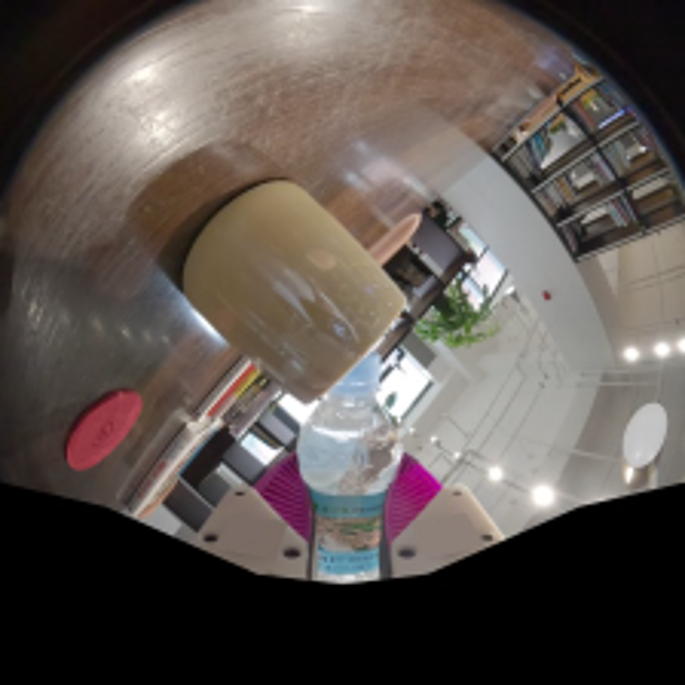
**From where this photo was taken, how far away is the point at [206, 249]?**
around 96 mm

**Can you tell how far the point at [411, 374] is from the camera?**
around 6444 mm

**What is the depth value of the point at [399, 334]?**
around 1717 mm

